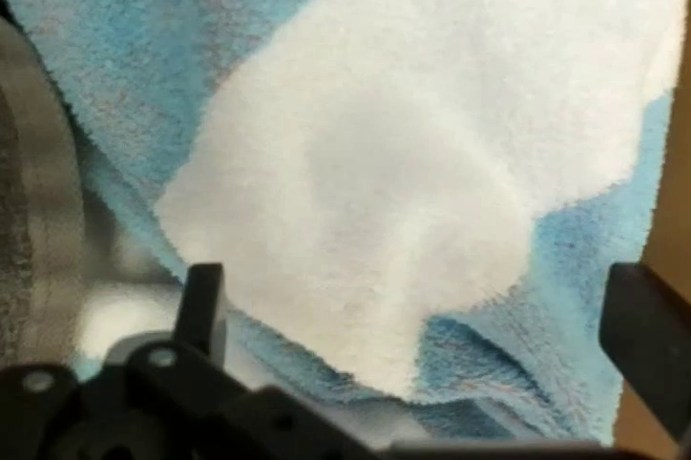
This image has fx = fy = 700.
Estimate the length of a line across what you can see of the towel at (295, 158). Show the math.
True size ≈ 19.6 cm
Endpoints: (83, 158), (661, 158)
Apparent size = 661 - 83 = 578 px
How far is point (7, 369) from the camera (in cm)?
10.8
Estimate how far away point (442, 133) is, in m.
0.20
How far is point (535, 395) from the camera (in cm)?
20.6
